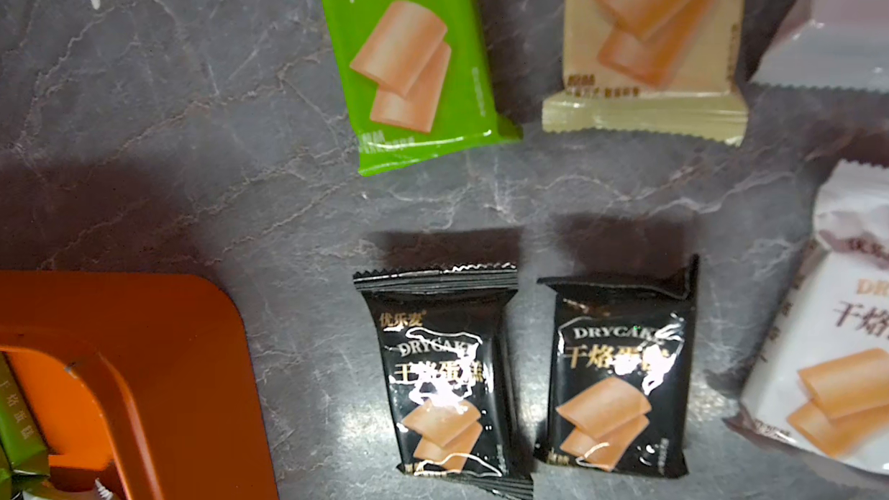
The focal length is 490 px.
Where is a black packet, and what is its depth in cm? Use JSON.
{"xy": [622, 320], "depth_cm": 14.2}
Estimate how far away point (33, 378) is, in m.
0.225
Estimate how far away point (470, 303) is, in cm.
15.9
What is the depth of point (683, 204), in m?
0.149
